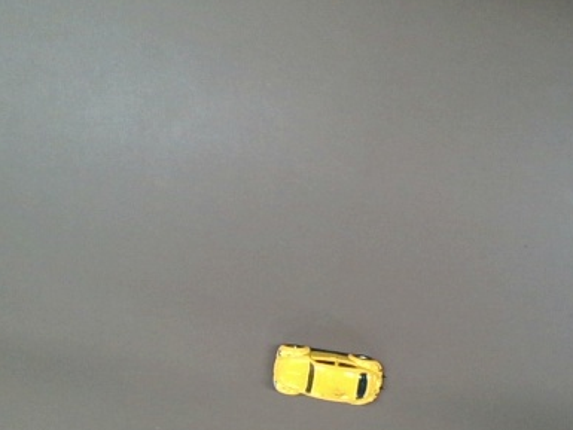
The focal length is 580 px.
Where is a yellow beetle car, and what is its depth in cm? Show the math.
Location: (323, 374)
Opposite edges: (273, 367), (381, 383)
Span in pixels = √((381 - 273)² + (383 - 367)²) = 109 px
Actual span ≈ 10.5 cm
Distance from the camera = focal length · actual span / span in pixels = 580 · 10.5 / 109 = 55.9 cm
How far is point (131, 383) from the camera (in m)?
0.599
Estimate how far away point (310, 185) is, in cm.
57.0
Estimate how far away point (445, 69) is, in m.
0.552
